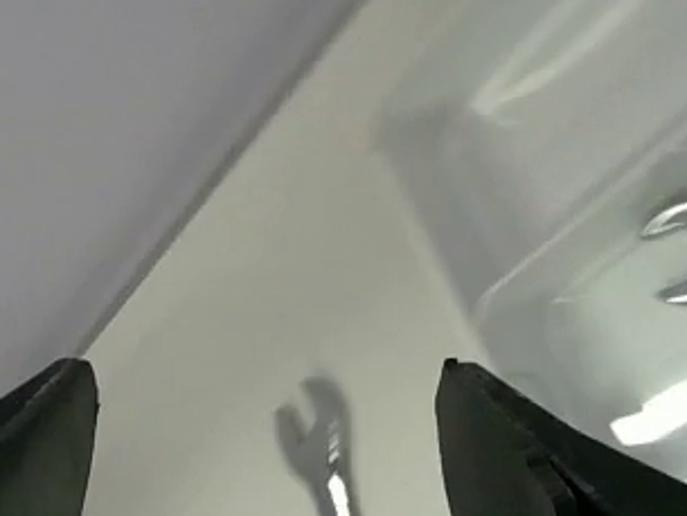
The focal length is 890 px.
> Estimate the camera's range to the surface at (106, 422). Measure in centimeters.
Roughly 58.6 centimetres.
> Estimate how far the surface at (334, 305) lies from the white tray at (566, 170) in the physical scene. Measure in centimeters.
Roughly 13.7 centimetres.
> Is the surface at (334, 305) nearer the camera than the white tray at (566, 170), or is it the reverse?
The white tray at (566, 170).
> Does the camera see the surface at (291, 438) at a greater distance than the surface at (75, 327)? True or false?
False.
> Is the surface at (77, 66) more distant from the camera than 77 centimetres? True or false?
False.
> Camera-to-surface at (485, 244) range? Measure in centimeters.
Roughly 36.3 centimetres.
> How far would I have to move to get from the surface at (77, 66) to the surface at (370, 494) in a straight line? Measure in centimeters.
Roughly 24.0 centimetres.
